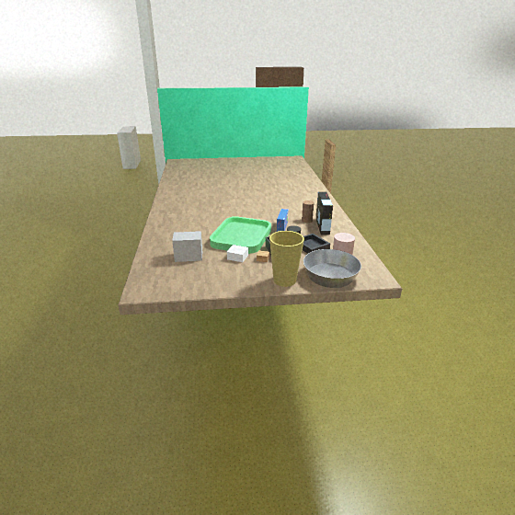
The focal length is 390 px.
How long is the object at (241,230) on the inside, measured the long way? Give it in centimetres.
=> 16.3
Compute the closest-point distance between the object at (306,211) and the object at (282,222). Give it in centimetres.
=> 4.7
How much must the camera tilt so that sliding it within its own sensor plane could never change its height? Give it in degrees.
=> 60
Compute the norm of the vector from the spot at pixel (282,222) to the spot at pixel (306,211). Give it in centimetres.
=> 10.7
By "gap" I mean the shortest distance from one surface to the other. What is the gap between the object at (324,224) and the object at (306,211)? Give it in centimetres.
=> 1.2
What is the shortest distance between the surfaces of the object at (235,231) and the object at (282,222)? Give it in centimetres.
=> 1.8
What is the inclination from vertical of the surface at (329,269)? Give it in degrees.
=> 90
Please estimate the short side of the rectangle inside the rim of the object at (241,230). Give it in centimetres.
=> 12.9
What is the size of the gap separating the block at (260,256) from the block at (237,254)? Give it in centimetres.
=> 2.8
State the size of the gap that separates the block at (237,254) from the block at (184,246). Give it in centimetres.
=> 6.4
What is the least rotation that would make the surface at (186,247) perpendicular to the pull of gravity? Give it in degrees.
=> 90
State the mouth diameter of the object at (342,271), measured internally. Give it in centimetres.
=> 13.4
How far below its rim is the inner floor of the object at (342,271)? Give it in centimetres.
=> 3.3
